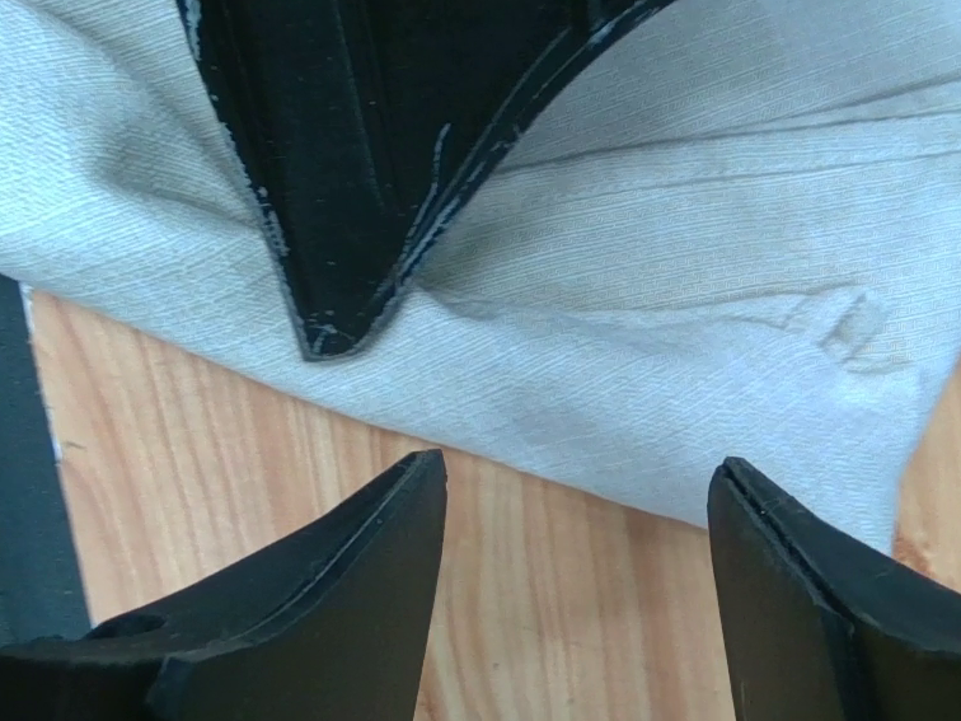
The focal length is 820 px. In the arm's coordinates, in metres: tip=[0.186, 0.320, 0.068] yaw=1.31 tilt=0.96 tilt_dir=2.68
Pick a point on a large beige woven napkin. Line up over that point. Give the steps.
Large beige woven napkin: pixel (695, 300)
Going straight down, the gripper lands at: (518, 463)
Error right in the image ≈ 0.046 m
Error up in the image ≈ 0.040 m
Image right, in the arm's axes = (cos(yaw), sin(yaw)) = (cos(1.31), sin(1.31)) = (0.258, 0.966)
Image up, in the arm's axes = (-sin(yaw), cos(yaw)) = (-0.966, 0.258)
Move = error right * image right + error up * image up = 0.046 * (0.258, 0.966) + 0.040 * (-0.966, 0.258) = (-0.027, 0.055) m
Goal = tip + move = (0.186, 0.320) + (-0.027, 0.055) = (0.159, 0.375) m
Length of the move = sqrt((-0.027)^2 + 0.055^2) = 0.061 m
Lined up before the move (within 0.02 m)? 0.061 >= 0.02, so no
